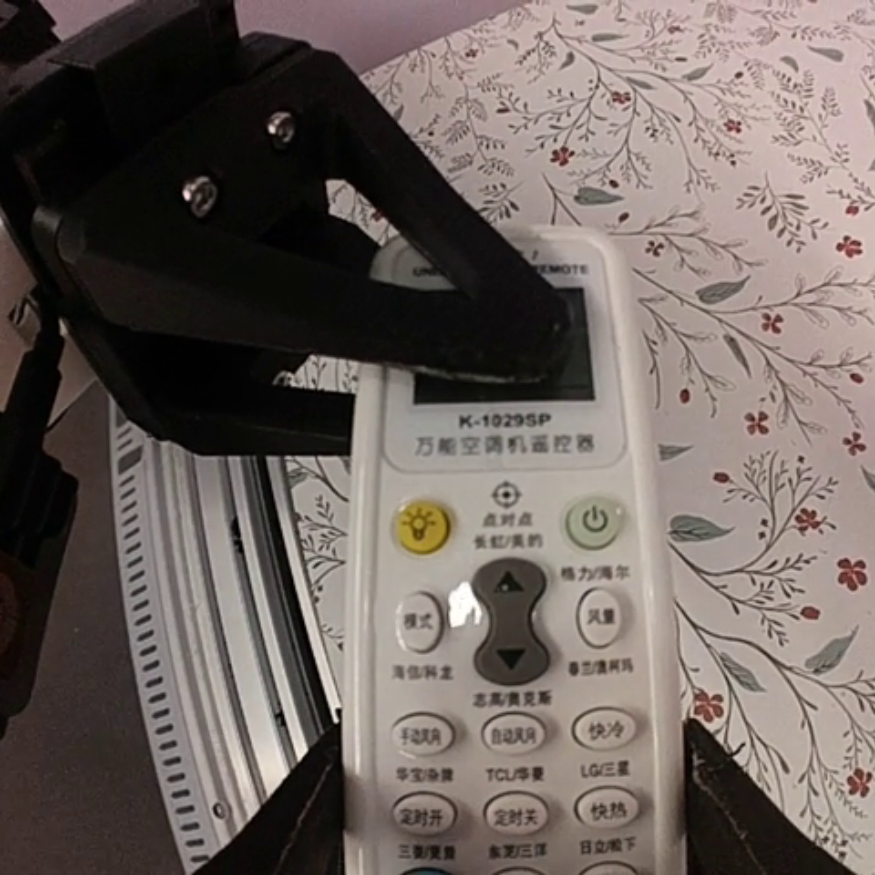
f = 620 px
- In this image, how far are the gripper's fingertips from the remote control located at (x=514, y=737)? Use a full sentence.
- The straight-line distance between the gripper tips and the remote control located at (x=514, y=737) is 0.016 meters.
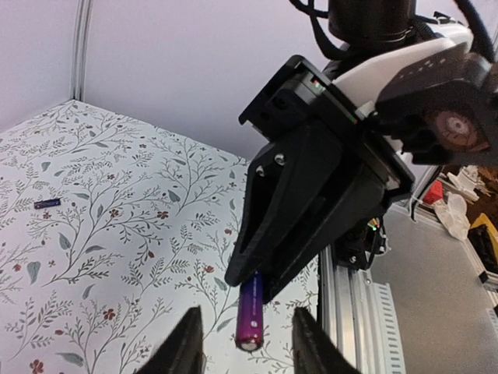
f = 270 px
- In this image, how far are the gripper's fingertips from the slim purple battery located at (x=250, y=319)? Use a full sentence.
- The straight-line distance between the gripper tips and the slim purple battery located at (x=250, y=319) is 0.008 meters.
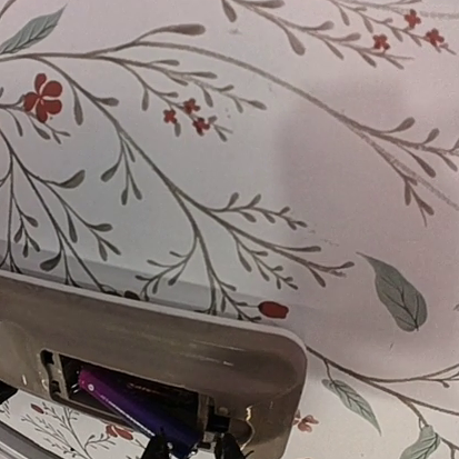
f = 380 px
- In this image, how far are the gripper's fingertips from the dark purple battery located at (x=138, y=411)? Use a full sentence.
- The straight-line distance between the gripper tips and the dark purple battery located at (x=138, y=411) is 0.020 meters.
